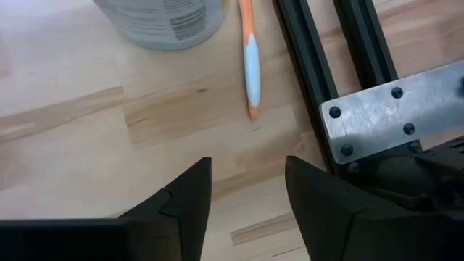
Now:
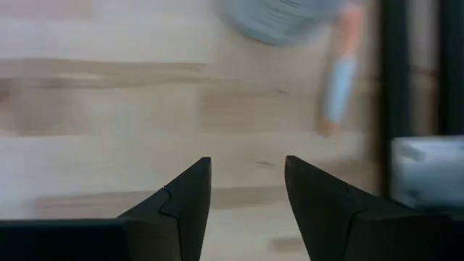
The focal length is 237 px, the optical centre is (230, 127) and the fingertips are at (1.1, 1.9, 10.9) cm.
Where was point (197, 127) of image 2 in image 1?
[132, 144]
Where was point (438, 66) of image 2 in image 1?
[338, 21]
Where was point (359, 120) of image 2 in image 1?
[283, 95]
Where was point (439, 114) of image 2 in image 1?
[357, 69]
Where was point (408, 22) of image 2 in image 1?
out of view
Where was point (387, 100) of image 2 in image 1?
[301, 69]
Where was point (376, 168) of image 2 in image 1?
[312, 135]
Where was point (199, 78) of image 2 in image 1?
[119, 100]
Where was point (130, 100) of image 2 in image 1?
[63, 137]
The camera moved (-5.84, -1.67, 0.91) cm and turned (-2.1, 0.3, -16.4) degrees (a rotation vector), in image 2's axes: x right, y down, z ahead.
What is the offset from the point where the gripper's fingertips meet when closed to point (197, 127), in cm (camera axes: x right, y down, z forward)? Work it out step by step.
Same point in image 1: (132, 144)
Lens distortion: small
With the camera's turn undone = (132, 144) rotated by (2.1, -0.3, 16.4) degrees = (131, 107)
Shift in x = 131 − 197 = -66 px
Pixels from centre = 131 − 230 = -99 px
Depth = (focal length × move right − pixels from centre × move ahead) / shift = (237 × (-5.84) − (-99) × 0.91) / (-66) = (-1384.08 − (-90.09)) / (-66) = -1293.99 / (-66) = 19.6 cm
Right of the camera = (x − centre x) × depth / focal length = (197 − 230) × 19.6 / 237 = -2.7 cm
Down from the camera = (y − centre y) × depth / focal length = (127 − 127) × 19.6 / 237 = 0.0 cm
Offset = (right, down, depth) − fingertips = (-2.7, 0.0, 19.6) − (1.1, 1.9, 10.9) = (-3.8, -1.9, 8.7) cm
Between the fingers? no
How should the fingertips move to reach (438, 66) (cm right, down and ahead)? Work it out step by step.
Same point in image 1: (338, 21)
Lens distortion: small
With the camera's turn undone = (338, 21) rotated by (2.1, -0.3, 16.4) degrees = (365, 46)
Shift in x = 365 − 438 = -73 px
Pixels from centre = 365 − 230 = 135 px
Depth = (focal length × move right − pixels from centre × move ahead) / shift = (237 × (-5.84) − 135 × 0.91) / (-73) = (-1384.08 − 122.85) / (-73) = -1506.93 / (-73) = 20.6 cm
Right of the camera ≈ 18.4 cm
Down from the camera ≈ -5.4 cm
Offset = (right, down, depth) − fingertips = (18.4, -5.4, 20.6) − (1.1, 1.9, 10.9) = (17.3, -7.3, 9.7) cm
Between the fingers? no
